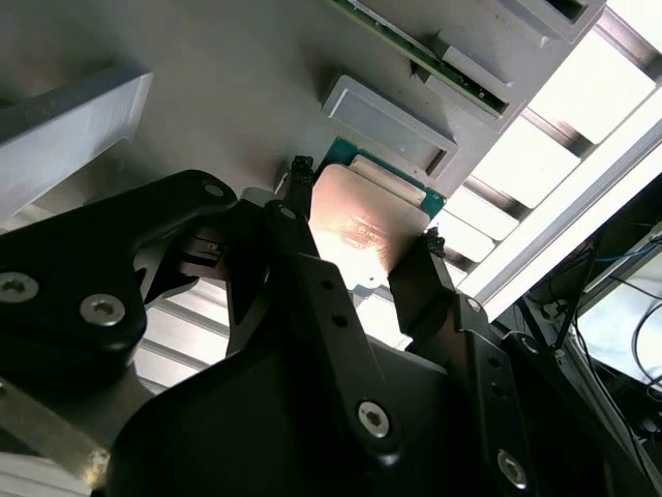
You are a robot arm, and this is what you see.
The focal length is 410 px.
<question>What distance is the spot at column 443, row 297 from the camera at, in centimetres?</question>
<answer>Roughly 12.6 cm from the viewpoint.</answer>
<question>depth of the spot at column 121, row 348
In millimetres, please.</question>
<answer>I'd say 61 mm.</answer>
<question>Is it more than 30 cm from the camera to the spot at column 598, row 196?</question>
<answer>No</answer>
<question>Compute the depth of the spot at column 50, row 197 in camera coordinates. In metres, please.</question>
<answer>Looks like 0.203 m.</answer>
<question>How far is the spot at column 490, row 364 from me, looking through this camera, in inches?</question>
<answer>Its depth is about 3.7 in.</answer>
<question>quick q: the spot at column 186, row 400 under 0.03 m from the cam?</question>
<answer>No</answer>
